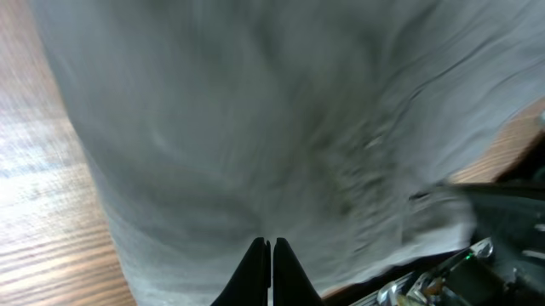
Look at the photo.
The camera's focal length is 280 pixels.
<question>What's the depth of the surface at (521, 291) in this frame? Don't use digits.</question>
<answer>three hundred seventy-seven millimetres</answer>
<question>Identify the one closer to the camera: the grey cloth seen at (256, 127) or the surface at (257, 254).</question>
<answer>the surface at (257, 254)</answer>
<question>How far does the camera sit from the surface at (350, 52)? Don't use digits.</question>
<answer>one hundred thirty-seven millimetres</answer>
<question>How far into the scene is the surface at (425, 157), counting from the camera? Don't use digits.</question>
<answer>two hundred twenty-seven millimetres</answer>
<question>Camera distance of the surface at (528, 105)? Don't use digits.</question>
<answer>two hundred seventy-eight millimetres</answer>
<question>If I drew a straight line from the grey cloth seen at (256, 127) to the surface at (142, 270), how long would it be? Don't use digits.</question>
<answer>one hundred six millimetres</answer>
<question>Distance of the surface at (300, 155) from the lens? Don't use digits.</question>
<answer>one hundred sixty-one millimetres</answer>
<question>Estimate the distance from the camera to the surface at (142, 270). Don't use digits.</question>
<answer>one hundred fifty-seven millimetres</answer>
